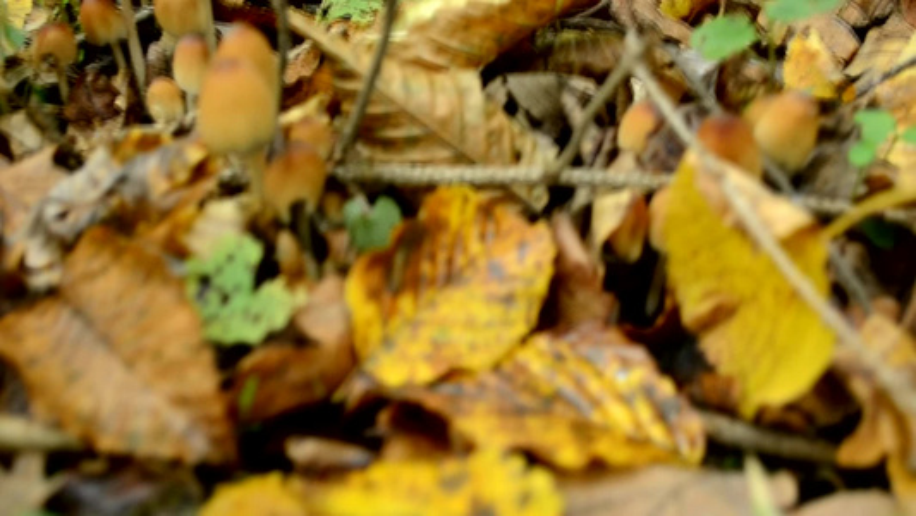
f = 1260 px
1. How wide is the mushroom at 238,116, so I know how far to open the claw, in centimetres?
1.8
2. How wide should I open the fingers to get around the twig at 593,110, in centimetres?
0.3
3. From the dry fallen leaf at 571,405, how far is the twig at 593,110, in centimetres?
7.2
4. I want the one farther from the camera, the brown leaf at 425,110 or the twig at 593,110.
brown leaf
